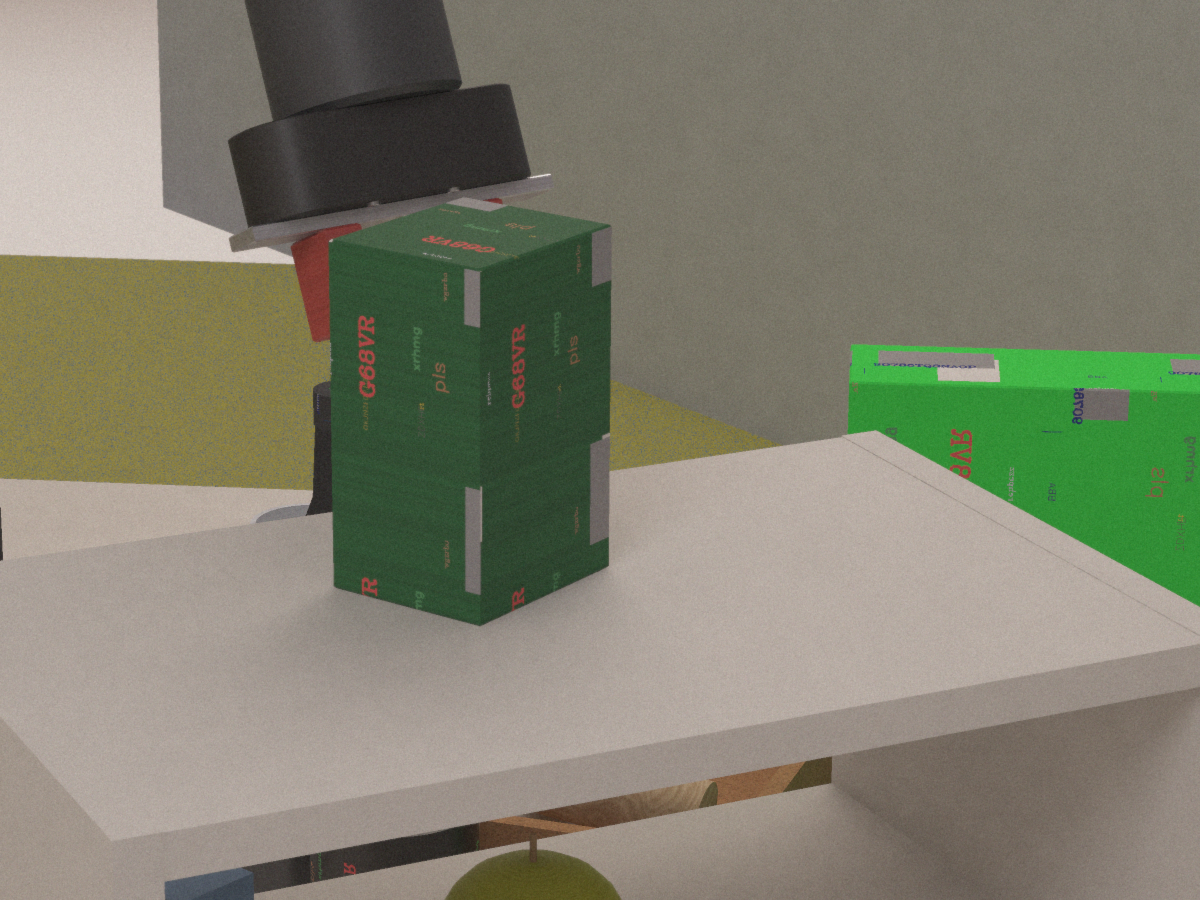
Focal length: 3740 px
The camera sees the box near (470, 407) at a depth of 1.24 m.
The depth of the point at (1044, 462) exceeds that of the point at (298, 815) by 0.45 m.
The point at (102, 493) has a depth from the camera of 2.35 m.
In this image, the depth of the point at (1168, 531) is roughly 1.57 m.
Relative to the camera, the point at (400, 187) sits at a depth of 1.38 m.
